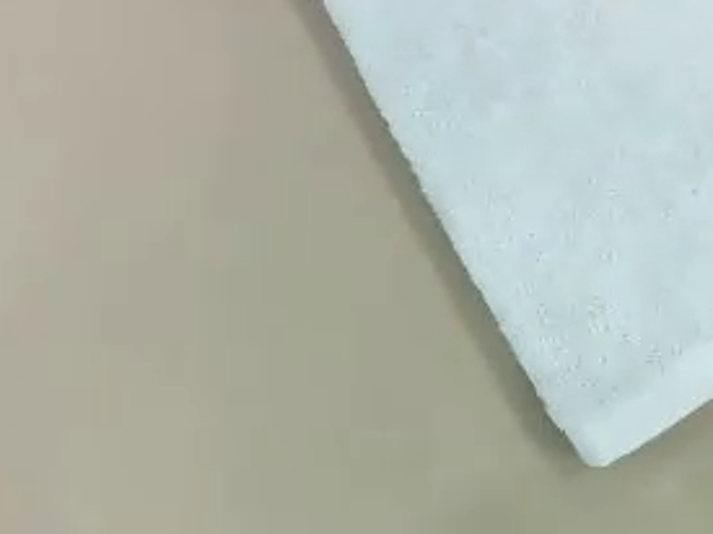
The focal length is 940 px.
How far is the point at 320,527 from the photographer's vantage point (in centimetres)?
33.3

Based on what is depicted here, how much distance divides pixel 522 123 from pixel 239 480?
16.2 centimetres

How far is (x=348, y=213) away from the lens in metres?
0.327

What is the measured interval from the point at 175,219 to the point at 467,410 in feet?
0.408

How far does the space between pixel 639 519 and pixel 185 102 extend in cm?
22.7

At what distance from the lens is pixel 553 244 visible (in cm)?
32.8

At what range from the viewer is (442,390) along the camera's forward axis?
33.1 centimetres

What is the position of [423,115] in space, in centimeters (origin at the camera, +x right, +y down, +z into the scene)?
(2.3, -5.3, 32.5)

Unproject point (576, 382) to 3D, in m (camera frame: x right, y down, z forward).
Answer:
(0.080, 0.041, 0.331)

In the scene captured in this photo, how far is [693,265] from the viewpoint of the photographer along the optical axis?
0.330m

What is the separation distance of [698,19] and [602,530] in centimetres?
19.6

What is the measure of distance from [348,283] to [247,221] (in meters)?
0.042

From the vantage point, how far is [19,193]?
324 mm

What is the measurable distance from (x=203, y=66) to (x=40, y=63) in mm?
60

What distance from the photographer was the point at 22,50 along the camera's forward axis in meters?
0.322

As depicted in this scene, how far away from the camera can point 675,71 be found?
32.6cm

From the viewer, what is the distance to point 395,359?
1.083 ft

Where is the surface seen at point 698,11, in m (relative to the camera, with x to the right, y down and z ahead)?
(0.123, -0.098, 0.325)
